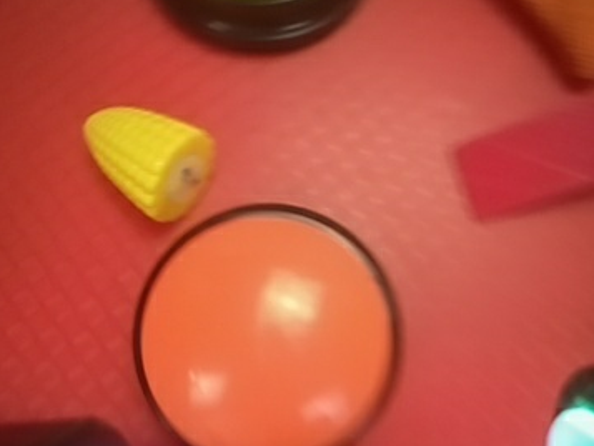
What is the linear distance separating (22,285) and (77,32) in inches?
3.60

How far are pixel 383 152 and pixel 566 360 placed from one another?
99mm

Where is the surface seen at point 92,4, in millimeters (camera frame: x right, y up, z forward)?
(-75, 79, 207)

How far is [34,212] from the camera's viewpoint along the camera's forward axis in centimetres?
19.1

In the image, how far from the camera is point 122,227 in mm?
190

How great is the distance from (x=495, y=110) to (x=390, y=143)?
0.043 m

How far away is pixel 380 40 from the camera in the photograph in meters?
0.206

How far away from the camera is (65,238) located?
18.9 cm

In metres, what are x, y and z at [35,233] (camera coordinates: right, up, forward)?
(-0.087, -0.004, 0.189)

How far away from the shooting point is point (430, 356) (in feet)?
0.598

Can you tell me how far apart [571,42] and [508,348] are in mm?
113

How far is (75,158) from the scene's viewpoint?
0.195m

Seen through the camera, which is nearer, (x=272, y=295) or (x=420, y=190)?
(x=272, y=295)

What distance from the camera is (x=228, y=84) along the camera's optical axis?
0.201 metres

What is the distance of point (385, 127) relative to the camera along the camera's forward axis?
0.652ft

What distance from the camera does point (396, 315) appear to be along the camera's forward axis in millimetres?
179

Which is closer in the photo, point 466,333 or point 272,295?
point 272,295

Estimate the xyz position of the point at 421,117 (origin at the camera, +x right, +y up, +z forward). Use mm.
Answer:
(45, 39, 200)

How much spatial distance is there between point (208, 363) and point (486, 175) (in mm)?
114
